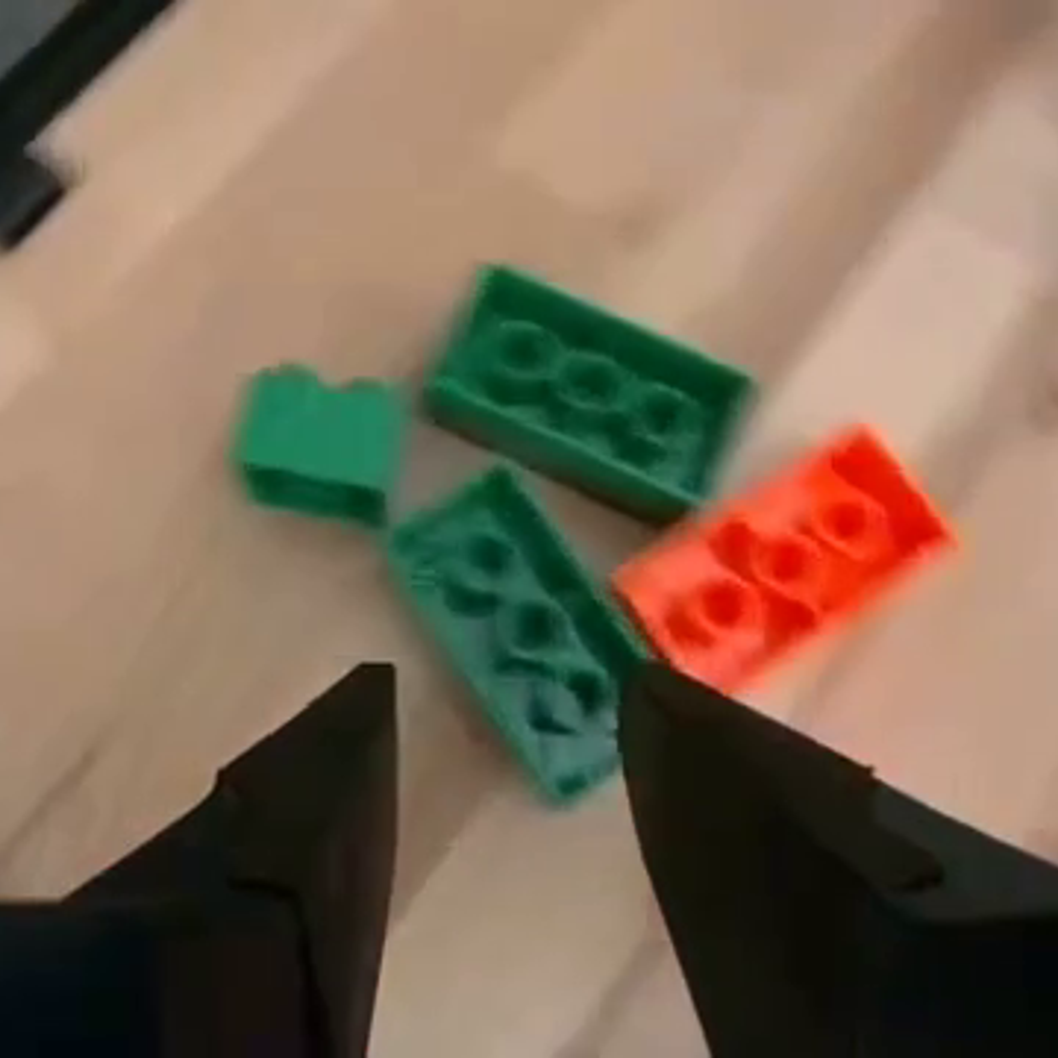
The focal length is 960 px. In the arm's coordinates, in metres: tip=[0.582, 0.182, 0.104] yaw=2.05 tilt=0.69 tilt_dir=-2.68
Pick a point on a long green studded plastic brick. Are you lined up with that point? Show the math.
Long green studded plastic brick: pixel (518, 636)
Going straight down, the gripper lands at: (461, 770)
Offset right in the picture ≈ 0.010 m
Offset up in the picture ≈ 0.025 m
Picture right, in the arm's axes = (cos(yaw), sin(yaw)) = (cos(2.05), sin(2.05)) = (-0.461, 0.887)
Picture up, in the arm's axes = (-sin(yaw), cos(yaw)) = (-0.887, -0.461)
Move = offset right × picture right + offset up × picture up = 0.010 × (-0.461, 0.887) + 0.025 × (-0.887, -0.461) = (-0.027, -0.003) m
Target = tip + move = (0.582, 0.182) + (-0.027, -0.003) = (0.555, 0.179) m
Distance to move = √((-0.027)² + (-0.003)²) = 0.027 m
Lined up (within 0.02 m)? 0.027 ≥ 0.02, so no
